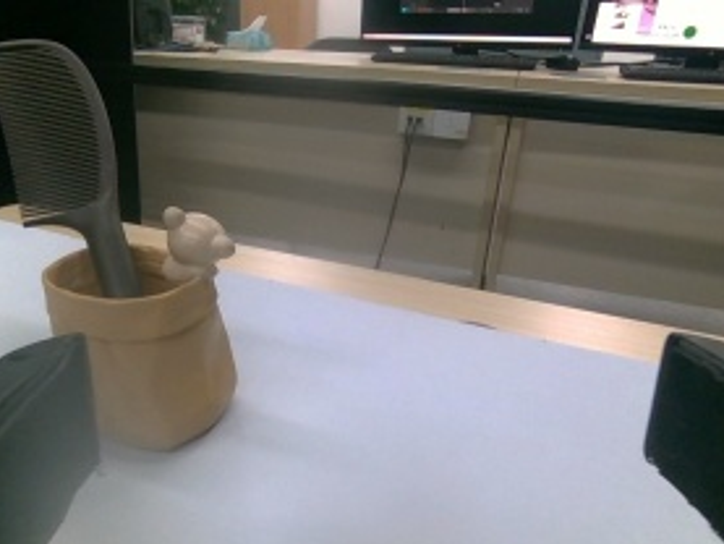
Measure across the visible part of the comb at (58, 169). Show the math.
True span: about 5.0 cm
Opposite edges: (13, 182), (113, 155)
Span in pixels = sqrt((113 - 13)^2 + (182 - 155)^2) = 104 px
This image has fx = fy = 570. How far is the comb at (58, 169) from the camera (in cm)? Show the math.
Depth = focal length * true span / span in pixels = 570 * 5.0 / 104 = 27.4 cm
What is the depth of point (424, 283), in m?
0.488
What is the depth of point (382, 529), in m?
0.230
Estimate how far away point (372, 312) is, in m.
0.397
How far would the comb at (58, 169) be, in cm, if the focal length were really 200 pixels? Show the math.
Depth = focal length * true span / span in pixels = 200 * 5.0 / 104 = 9.6 cm
